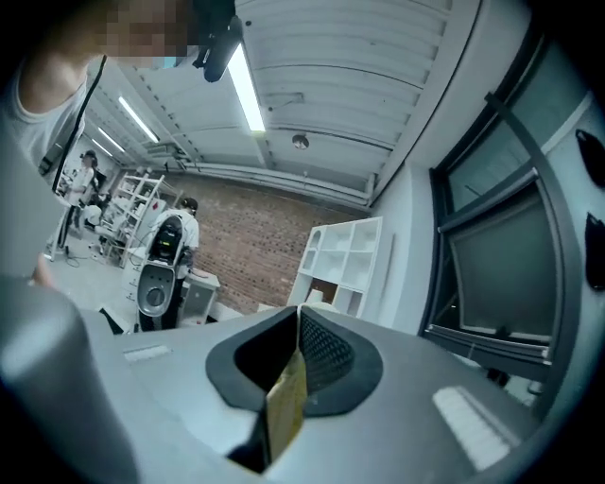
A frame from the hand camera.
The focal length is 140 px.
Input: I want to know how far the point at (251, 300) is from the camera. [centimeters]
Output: 192.4 centimeters
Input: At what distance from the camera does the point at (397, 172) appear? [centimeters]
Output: 146.1 centimeters
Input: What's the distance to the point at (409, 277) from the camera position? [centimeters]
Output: 86.7 centimeters
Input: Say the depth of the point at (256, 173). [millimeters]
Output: 2175 millimeters
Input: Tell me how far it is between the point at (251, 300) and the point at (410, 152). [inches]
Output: 105.7 inches
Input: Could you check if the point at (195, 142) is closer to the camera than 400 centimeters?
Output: yes
